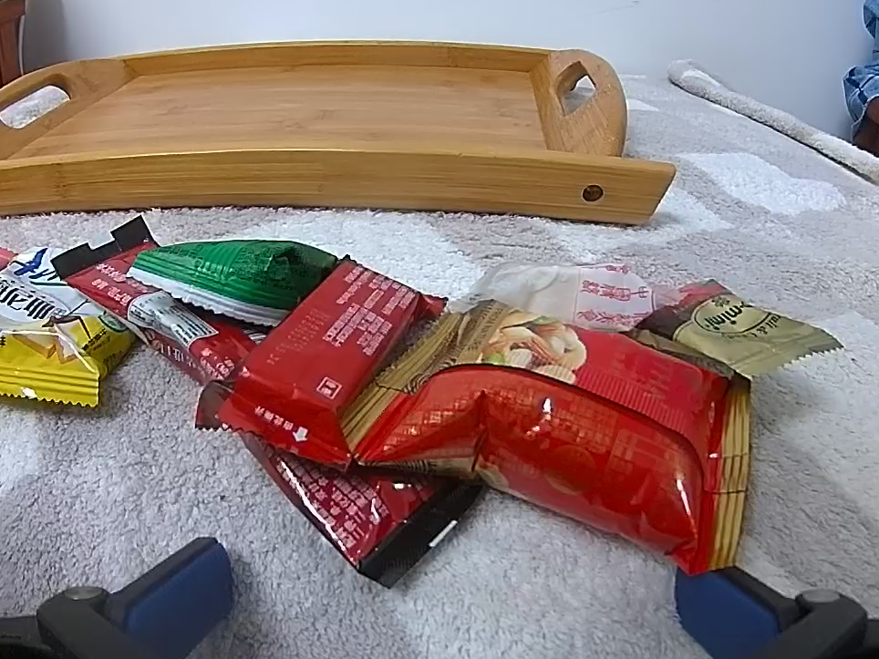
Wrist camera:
The large red snack bag at column 614, row 433 is approximately 1.6 in in width.
Between the yellow packet at column 21, row 334 and the bamboo tray at column 391, row 145, the lens is nearest to the yellow packet.
From one end to the other, the large red snack bag at column 614, row 433 is roughly 3.5 in.
The yellow packet at column 21, row 334 lies at a distance from the large red snack bag at column 614, row 433 of about 6.4 in.
The large red snack bag at column 614, row 433 lies at roughly 5.5 in from the camera.
